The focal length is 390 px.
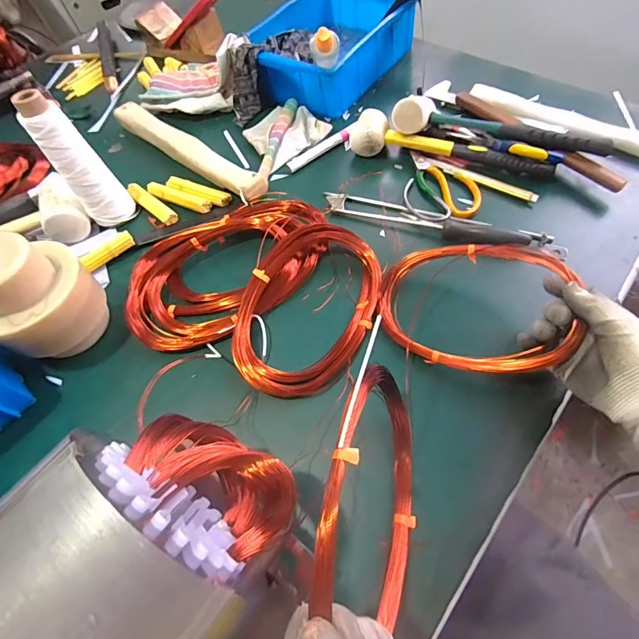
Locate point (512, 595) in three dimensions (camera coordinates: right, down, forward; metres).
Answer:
(0.218, 0.305, 0.434)

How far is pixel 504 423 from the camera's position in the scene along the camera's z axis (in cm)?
36.7

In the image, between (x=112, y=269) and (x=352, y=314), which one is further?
(x=112, y=269)

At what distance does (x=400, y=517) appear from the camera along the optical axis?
340 mm

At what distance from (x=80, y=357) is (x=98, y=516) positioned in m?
0.34

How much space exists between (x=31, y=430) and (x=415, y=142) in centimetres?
57.7

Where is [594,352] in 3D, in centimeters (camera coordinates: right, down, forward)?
(24.3, 2.9, 32.5)

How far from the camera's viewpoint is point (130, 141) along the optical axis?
68.7 cm

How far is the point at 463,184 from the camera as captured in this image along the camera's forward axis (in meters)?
0.52

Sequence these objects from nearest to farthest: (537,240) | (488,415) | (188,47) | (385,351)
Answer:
(488,415) → (385,351) → (537,240) → (188,47)

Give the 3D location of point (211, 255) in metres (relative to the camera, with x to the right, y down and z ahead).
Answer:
(-0.137, -0.086, 0.528)

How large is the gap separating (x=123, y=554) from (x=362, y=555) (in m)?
0.22

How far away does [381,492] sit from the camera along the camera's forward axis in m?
0.36

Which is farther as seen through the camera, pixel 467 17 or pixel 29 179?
pixel 467 17

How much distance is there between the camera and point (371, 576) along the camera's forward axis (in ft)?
1.08

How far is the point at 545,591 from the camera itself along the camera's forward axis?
42.3 centimetres

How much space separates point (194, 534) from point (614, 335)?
0.33m

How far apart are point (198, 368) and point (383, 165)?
1.253 ft

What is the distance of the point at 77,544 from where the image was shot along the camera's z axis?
0.19 meters

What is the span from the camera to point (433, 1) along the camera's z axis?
46.69 inches

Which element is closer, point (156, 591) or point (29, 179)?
point (156, 591)

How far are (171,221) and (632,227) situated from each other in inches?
23.94

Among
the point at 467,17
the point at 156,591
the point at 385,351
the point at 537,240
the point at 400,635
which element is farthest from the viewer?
the point at 467,17
